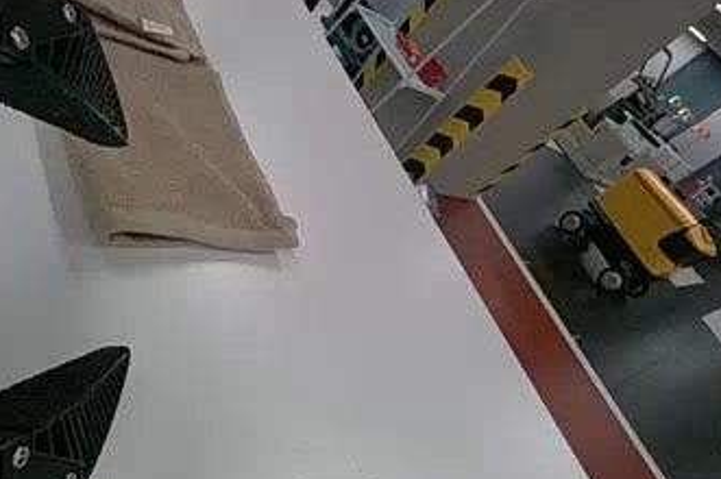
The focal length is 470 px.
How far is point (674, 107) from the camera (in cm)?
766.8
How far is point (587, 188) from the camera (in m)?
5.57
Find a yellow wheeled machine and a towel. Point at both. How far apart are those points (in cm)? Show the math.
Yellow wheeled machine: pixel (641, 236), depth ≈ 345.8 cm
Towel: pixel (177, 190), depth ≈ 33.5 cm
Offset across the image ≈ 255.5 cm
Depth offset = 345.8 − 33.5 = 312.3 cm
Distance = √(offset across the image² + depth offset²) = √(255.5² + 312.3²) = 403.5 cm
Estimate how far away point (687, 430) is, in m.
3.00
